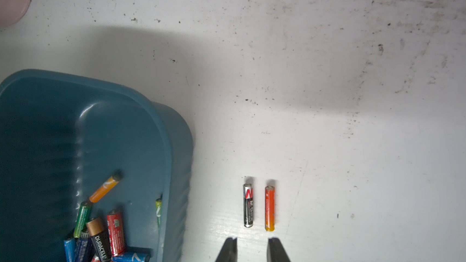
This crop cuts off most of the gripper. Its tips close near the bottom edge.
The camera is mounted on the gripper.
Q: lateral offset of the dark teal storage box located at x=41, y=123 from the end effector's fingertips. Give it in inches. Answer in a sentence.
To line the gripper up with the dark teal storage box located at x=41, y=123, it needs to move 8.0 inches left.
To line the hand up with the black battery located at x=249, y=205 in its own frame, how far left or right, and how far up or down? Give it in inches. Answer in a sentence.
Aligning the claw with the black battery located at x=249, y=205 in the gripper's frame takes 0.1 inches right and 1.9 inches down.
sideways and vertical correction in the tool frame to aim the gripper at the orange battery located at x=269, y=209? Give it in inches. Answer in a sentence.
The alignment correction needed for the orange battery located at x=269, y=209 in the gripper frame is 0.9 inches right and 2.0 inches down.
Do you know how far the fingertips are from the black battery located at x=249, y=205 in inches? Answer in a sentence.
The straight-line distance between the gripper tips and the black battery located at x=249, y=205 is 3.7 inches.
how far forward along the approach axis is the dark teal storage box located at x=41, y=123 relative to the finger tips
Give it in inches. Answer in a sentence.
For the fingertips to be even with the dark teal storage box located at x=41, y=123, the arm must advance 4.2 inches.
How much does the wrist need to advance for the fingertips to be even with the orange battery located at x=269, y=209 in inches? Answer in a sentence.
To be level with the orange battery located at x=269, y=209, the gripper must still advance 3.0 inches.
